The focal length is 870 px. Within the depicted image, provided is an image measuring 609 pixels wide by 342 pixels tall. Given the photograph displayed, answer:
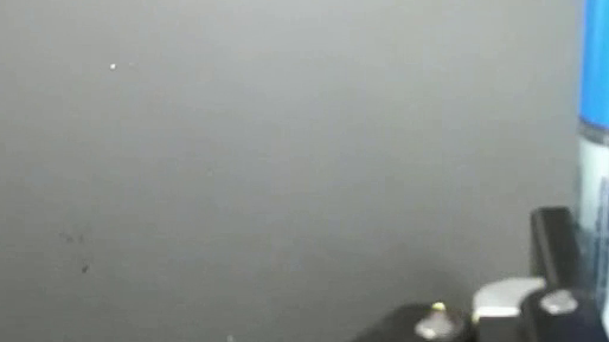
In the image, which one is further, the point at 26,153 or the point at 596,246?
the point at 26,153

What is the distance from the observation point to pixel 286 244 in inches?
14.26

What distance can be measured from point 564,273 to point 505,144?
0.729 ft

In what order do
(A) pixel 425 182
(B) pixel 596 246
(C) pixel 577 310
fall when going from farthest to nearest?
(A) pixel 425 182
(B) pixel 596 246
(C) pixel 577 310

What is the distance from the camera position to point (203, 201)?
0.368 meters

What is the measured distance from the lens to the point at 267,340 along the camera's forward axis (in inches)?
14.19

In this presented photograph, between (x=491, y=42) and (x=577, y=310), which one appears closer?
(x=577, y=310)

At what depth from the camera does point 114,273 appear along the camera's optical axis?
0.370 meters

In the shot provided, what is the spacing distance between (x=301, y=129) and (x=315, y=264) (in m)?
0.056

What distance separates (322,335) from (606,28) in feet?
0.789

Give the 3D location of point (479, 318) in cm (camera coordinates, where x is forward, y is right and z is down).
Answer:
(13.0, 2.6, 2.3)

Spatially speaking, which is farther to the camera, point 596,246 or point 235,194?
point 235,194

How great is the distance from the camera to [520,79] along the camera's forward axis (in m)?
0.354

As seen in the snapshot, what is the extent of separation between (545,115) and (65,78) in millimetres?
197

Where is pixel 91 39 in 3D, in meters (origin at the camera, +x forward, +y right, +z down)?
(0.379, -0.085, -0.054)

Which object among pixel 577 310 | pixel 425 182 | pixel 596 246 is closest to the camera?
pixel 577 310

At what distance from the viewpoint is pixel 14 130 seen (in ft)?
1.247

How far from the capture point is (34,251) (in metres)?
0.375

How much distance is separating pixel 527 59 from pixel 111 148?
0.175 metres

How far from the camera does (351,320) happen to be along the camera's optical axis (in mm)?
356

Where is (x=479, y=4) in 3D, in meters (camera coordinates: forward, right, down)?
(0.358, 0.073, -0.070)

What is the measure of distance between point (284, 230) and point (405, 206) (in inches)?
1.98

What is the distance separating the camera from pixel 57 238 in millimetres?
375
